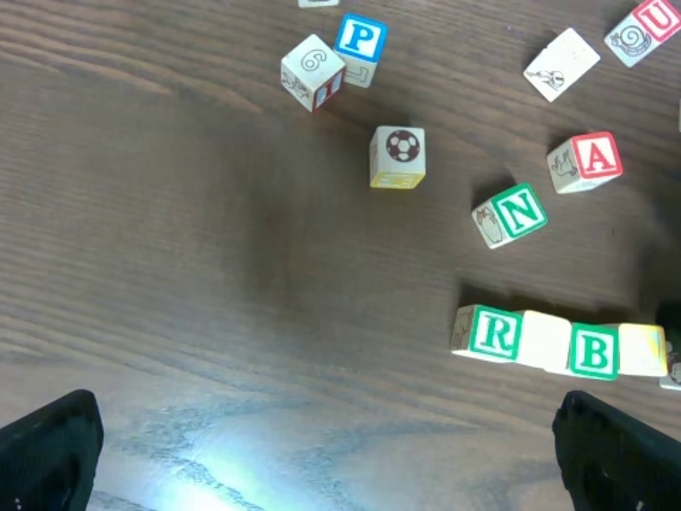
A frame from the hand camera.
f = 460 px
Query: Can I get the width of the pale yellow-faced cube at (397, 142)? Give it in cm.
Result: 3.3 centimetres or so.
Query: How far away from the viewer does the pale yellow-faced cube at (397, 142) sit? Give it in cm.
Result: The camera is 28.3 centimetres from the pale yellow-faced cube at (397, 142).
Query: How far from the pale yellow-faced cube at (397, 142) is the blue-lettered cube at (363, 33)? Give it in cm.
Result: My estimate is 7.7 centimetres.
